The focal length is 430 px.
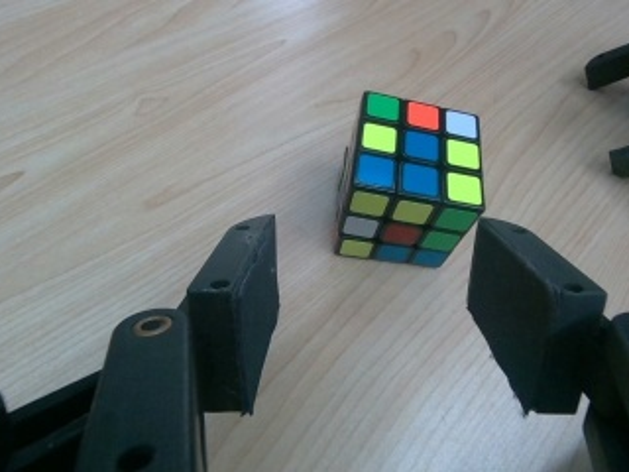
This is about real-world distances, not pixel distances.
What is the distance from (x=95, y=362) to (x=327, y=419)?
98 millimetres

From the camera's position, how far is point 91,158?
227 millimetres

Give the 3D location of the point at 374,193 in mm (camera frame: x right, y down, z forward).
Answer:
(24, -17, 170)

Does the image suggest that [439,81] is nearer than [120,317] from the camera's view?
No

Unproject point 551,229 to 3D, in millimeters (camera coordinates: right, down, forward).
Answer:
(137, -4, 240)

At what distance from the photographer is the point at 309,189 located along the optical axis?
23.3 centimetres

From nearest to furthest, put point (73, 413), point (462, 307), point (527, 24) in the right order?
point (73, 413)
point (462, 307)
point (527, 24)

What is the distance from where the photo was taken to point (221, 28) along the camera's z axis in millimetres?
288

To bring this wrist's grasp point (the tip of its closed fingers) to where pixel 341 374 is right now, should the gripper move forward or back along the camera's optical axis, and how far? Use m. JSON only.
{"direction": "forward", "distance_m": 0.074}

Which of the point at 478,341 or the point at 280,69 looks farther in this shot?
the point at 280,69

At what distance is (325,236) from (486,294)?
0.129 metres

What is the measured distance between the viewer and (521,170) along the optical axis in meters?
0.259

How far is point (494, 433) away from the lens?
0.181 metres

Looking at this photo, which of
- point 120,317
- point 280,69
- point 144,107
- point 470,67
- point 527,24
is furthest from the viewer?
point 527,24

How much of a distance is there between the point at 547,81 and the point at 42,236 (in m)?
0.335

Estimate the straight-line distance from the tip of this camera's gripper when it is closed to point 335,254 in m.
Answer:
0.103

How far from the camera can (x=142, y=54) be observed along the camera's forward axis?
268 millimetres

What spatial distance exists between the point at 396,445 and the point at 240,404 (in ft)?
0.396

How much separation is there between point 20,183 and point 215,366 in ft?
0.632

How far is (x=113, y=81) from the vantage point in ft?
0.834

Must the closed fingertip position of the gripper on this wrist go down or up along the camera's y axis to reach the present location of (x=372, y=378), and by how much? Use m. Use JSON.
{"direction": "down", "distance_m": 0.056}

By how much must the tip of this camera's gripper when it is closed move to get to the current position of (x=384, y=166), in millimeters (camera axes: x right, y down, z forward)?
(13, -36, 60)

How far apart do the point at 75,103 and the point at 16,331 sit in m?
0.129

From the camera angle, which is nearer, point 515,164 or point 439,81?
point 515,164

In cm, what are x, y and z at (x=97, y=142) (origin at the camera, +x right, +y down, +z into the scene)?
(-11.5, -5.0, 23.2)

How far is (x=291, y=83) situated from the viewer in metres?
0.271

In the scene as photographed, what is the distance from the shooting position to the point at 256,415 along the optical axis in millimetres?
175
